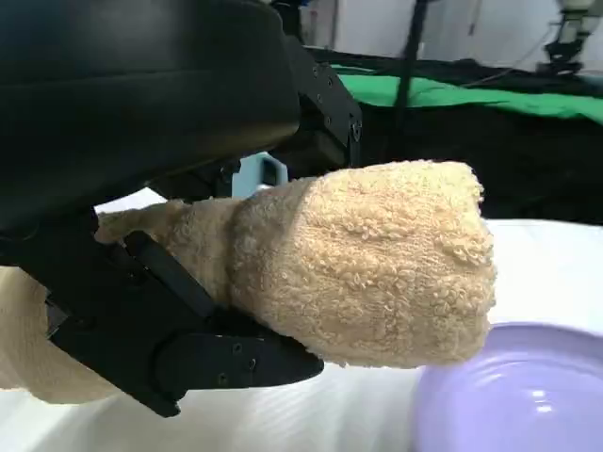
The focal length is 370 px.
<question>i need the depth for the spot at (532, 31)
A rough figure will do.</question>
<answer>1.43m.</answer>
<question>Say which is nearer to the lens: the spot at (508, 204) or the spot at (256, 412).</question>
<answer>The spot at (256, 412).</answer>
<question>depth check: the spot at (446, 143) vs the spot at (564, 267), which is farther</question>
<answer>The spot at (446, 143).</answer>
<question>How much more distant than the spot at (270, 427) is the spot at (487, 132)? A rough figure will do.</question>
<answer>0.49m.</answer>
